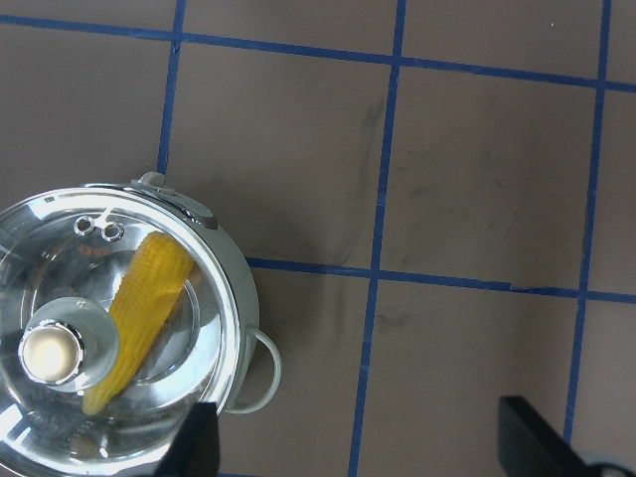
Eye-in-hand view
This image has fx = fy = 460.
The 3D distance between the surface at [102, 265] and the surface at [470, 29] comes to 465 mm.
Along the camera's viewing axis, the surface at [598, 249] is 516 mm out.
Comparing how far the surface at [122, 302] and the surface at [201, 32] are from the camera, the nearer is the surface at [122, 302].
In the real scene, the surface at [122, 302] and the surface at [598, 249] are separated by 502 mm, point to point.
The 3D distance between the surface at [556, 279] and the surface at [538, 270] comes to 23 mm.
